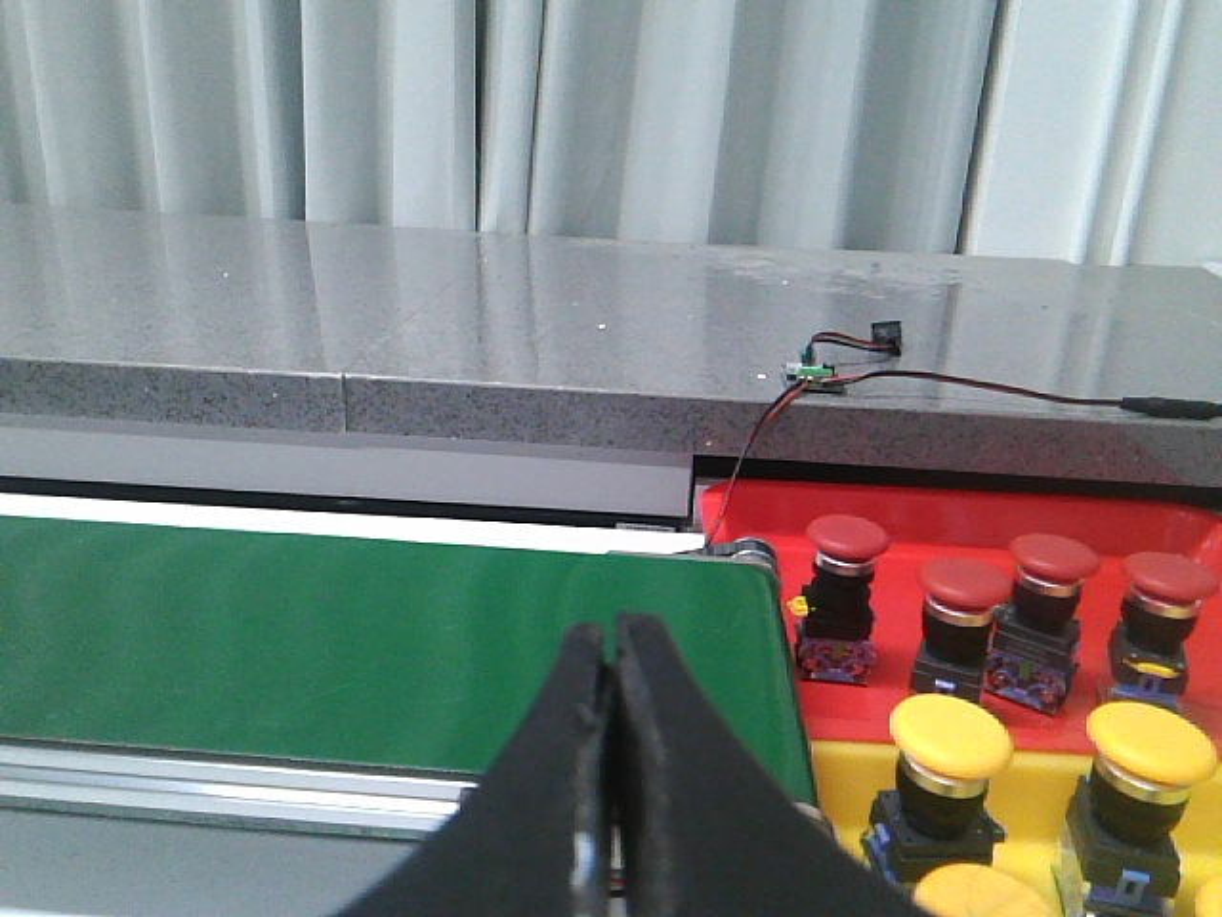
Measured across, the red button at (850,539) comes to 36 millimeters.
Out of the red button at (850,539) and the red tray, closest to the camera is the red button.
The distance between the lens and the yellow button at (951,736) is 304 millimeters.
